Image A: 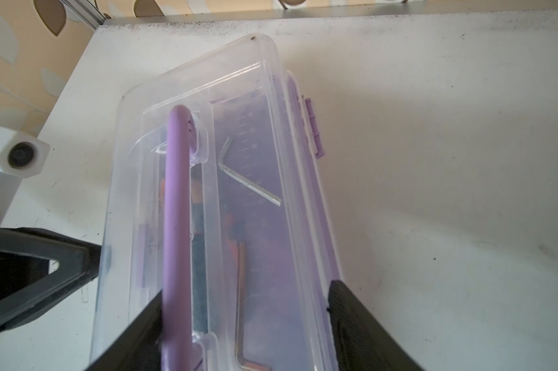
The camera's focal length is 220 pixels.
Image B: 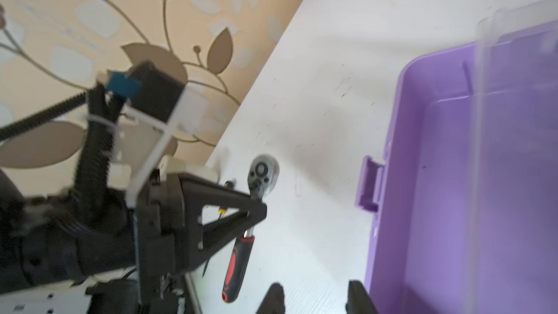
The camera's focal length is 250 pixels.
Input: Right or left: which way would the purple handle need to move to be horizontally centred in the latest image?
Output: left
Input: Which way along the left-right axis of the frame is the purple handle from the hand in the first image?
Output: left
